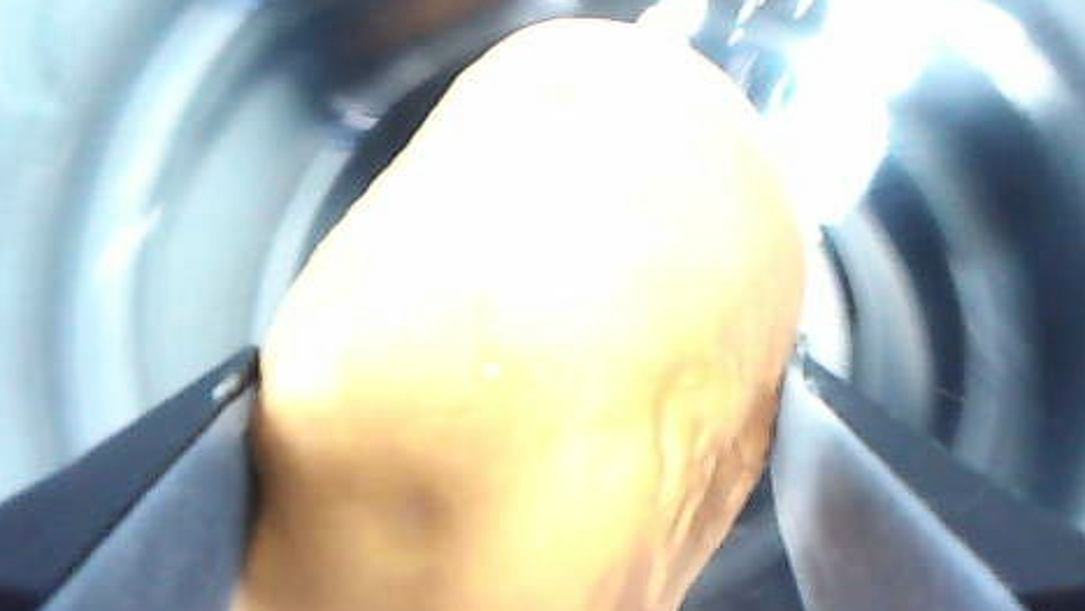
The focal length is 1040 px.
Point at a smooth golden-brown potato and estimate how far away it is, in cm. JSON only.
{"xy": [523, 361], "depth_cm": 10.3}
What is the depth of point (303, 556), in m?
0.110
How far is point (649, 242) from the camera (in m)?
0.110
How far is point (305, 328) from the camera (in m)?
0.115
